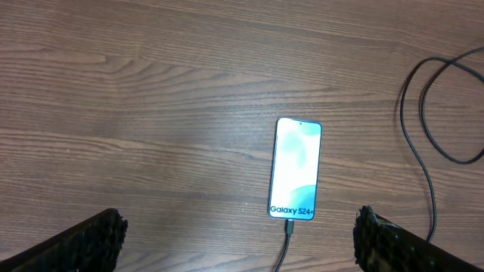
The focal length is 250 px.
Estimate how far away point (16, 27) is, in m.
0.36
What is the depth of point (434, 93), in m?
0.45
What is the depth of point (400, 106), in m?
0.44
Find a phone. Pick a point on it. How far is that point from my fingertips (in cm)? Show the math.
Where the fingertips would meet: at (240, 223), depth ≈ 9.5 cm
Phone: at (298, 132), depth ≈ 40.0 cm
Ahead = object depth - fingertip depth = 40.0 - 9.5 = 30.5 cm
Right of the fingertips ≈ 9.1 cm
Down from the fingertips ≈ -4.0 cm
Distance = √(ahead² + right² + down²) = √(30.5² + 9.1² + (-4.0)²) = 32.1 cm
